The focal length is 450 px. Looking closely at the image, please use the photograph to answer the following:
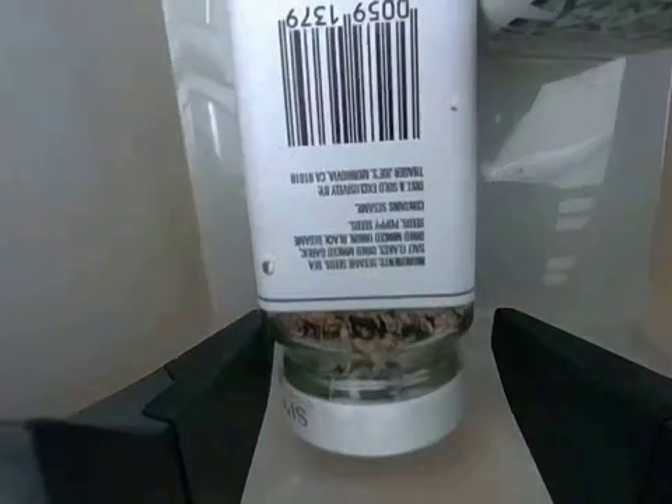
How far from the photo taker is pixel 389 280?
0.09 metres

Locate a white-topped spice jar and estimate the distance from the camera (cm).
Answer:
[363, 154], 8.2 cm

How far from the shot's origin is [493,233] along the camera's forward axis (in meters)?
0.12

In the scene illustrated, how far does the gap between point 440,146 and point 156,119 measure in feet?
0.26

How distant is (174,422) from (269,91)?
2.22 inches

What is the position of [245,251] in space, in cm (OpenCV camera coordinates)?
(-2.6, 0.0, 13.1)

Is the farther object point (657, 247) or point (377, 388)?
point (657, 247)

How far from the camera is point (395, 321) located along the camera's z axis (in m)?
0.09

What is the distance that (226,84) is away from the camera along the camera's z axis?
0.12 metres

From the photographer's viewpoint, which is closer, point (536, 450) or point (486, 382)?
point (536, 450)

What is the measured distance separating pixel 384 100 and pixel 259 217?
3.2 cm

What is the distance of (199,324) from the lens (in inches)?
5.42

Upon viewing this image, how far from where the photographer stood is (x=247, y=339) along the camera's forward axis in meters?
0.09

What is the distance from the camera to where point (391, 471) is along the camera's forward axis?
147 millimetres

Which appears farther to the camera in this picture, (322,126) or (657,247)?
(657,247)

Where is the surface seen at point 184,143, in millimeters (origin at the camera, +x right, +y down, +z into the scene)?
(-40, -29, 121)

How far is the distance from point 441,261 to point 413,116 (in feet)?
0.09

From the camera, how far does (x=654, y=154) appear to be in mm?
111
